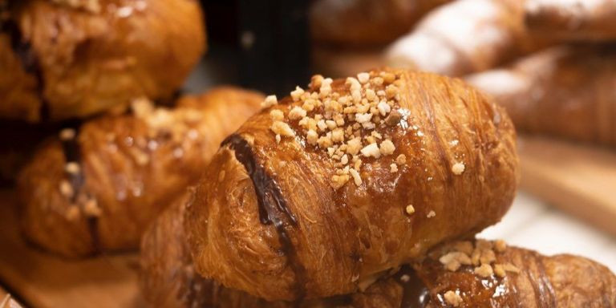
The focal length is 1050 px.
In three-dimensional space, how far apart are the spot at pixel [382, 84] and the glazed croissant at pixel [349, 182]? Answer in a sentence.
It's about 48 mm.
Where along the depth axis is the spot at pixel [382, 84], counting from the camera? Tell me briefly.
About 403 mm.
How far from the spot at pixel [412, 212] is the spot at pixel [430, 127]? Tell me briefly.
Best guess: 32 mm.
please estimate depth for the spot at pixel [430, 127]
Tell me briefly.
386 mm.
Range to the glazed croissant at pixel [349, 182]? Tell me briefly.
Approximately 376 mm.
